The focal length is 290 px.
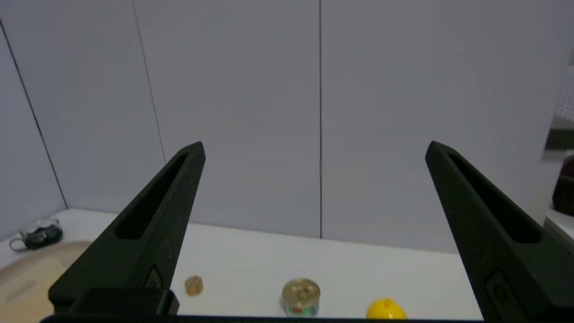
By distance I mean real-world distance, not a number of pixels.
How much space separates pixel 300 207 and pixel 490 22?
1.628ft

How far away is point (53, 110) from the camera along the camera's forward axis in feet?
2.54

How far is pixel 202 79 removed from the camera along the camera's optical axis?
0.63 metres

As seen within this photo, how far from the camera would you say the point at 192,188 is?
0.10 metres

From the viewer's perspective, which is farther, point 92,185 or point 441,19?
point 92,185

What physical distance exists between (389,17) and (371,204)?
367mm

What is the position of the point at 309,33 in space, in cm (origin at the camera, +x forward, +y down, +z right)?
(53.6, -24.0, 3.7)

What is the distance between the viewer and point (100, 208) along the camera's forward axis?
869mm

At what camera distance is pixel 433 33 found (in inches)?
19.14

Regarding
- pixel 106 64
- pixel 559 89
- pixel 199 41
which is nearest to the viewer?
pixel 559 89

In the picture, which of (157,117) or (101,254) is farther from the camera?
(157,117)

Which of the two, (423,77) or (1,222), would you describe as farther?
(1,222)

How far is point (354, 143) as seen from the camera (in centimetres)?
59.4

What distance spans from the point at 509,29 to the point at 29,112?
1.11 meters

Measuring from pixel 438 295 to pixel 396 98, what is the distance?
369 millimetres

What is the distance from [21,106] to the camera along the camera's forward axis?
2.514ft

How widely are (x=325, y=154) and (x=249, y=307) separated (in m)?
0.33

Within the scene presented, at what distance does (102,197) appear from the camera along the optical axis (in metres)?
0.85

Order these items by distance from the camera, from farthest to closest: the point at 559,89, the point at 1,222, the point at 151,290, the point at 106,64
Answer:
the point at 1,222 > the point at 106,64 > the point at 559,89 > the point at 151,290

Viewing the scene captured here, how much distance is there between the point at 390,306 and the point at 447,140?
1.091 feet

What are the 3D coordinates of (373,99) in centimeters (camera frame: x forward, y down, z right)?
(55.1, -12.1, 16.0)

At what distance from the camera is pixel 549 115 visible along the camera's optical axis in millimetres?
490

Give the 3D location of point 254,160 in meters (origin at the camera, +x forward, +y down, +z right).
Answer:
(0.669, -0.006, -0.080)
